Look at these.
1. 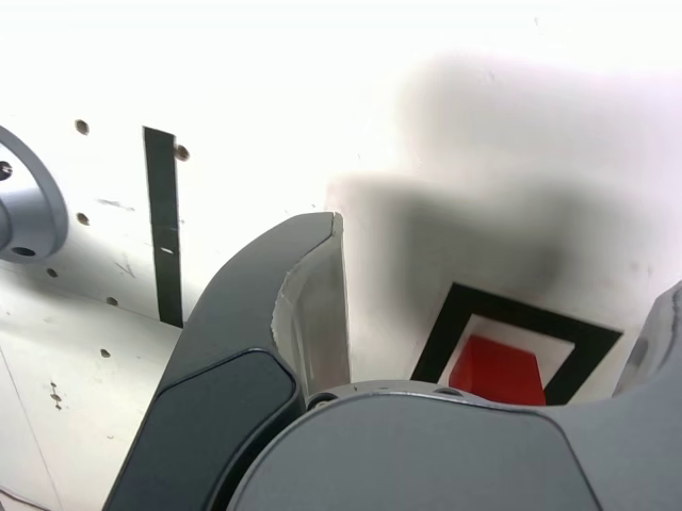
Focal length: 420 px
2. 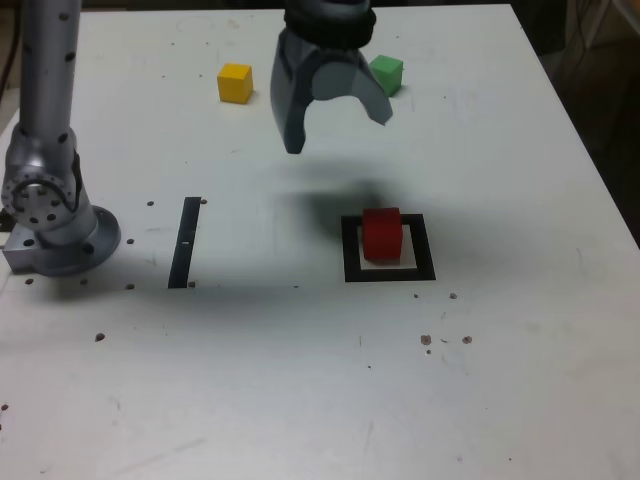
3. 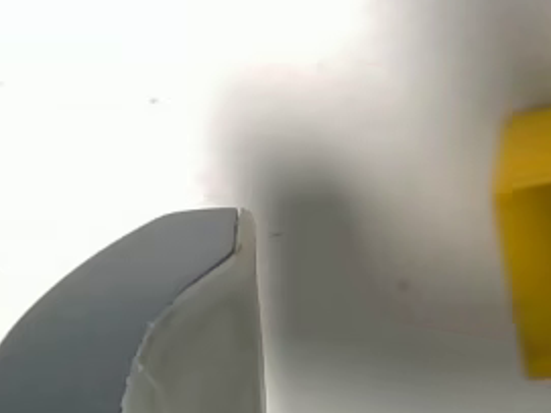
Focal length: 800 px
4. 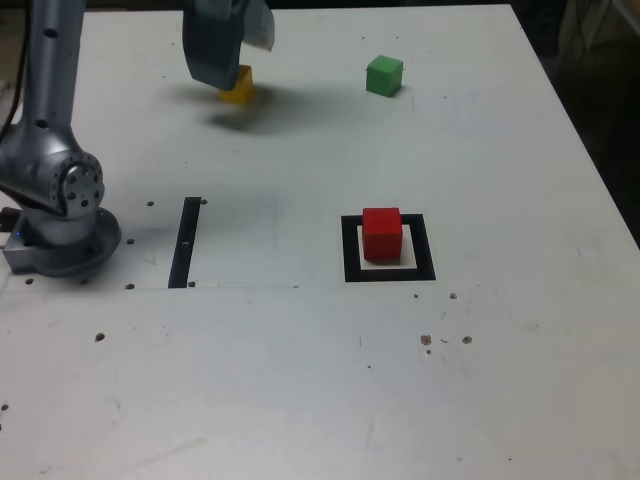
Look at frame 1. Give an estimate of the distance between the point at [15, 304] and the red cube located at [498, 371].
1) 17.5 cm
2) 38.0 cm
2)
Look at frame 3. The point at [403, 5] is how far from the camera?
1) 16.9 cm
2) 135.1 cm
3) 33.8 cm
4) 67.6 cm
1)
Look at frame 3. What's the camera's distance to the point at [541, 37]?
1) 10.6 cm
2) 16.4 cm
2)
